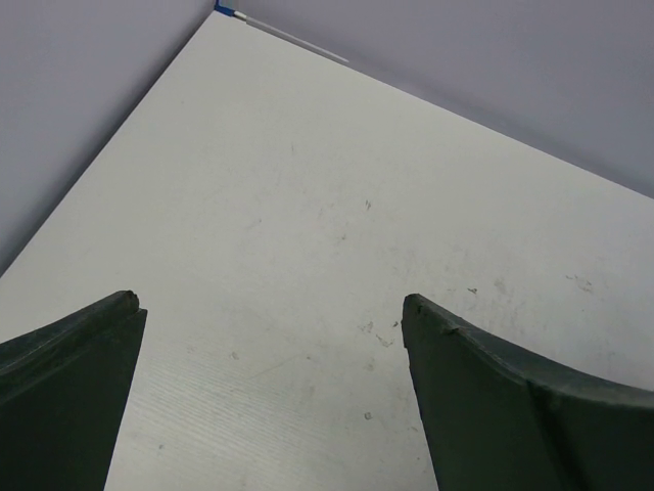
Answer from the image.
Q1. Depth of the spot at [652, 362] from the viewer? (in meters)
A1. 0.543 m.

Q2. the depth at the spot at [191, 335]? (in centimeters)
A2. 40.4 cm.

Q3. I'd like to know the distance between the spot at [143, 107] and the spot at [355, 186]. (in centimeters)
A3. 27.5 cm.

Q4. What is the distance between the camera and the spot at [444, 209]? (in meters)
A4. 0.570 m.

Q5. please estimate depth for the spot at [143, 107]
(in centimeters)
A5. 51.9 cm.

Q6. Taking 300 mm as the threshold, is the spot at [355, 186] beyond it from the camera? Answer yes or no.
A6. Yes.

